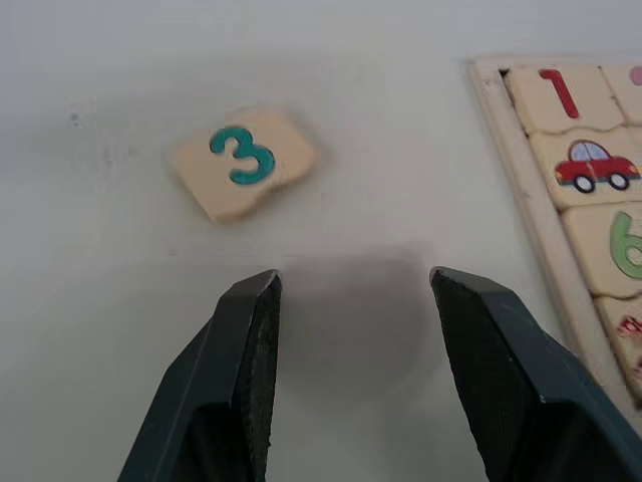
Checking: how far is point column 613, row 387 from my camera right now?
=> It's 3.9 inches away.
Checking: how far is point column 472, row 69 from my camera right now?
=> It's 5.5 inches away.
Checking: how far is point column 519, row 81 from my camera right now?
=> It's 5.3 inches away.
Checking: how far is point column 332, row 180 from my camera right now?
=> It's 4.6 inches away.
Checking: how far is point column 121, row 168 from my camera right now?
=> It's 4.4 inches away.
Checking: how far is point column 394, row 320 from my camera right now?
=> It's 4.1 inches away.
